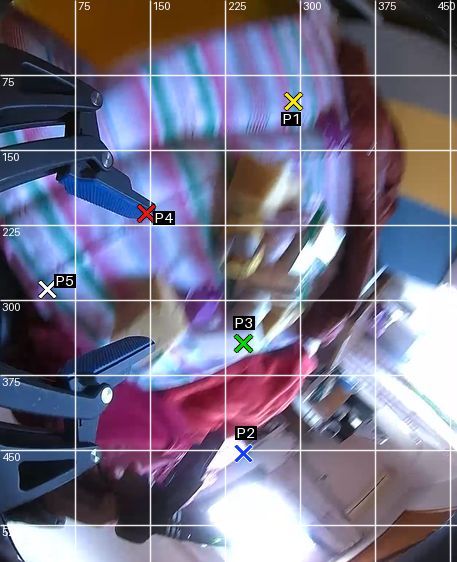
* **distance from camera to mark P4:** 9.9 cm
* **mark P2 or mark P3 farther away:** mark P2
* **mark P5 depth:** 16.3 cm
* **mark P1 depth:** 21.2 cm
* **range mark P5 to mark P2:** 272.1 cm
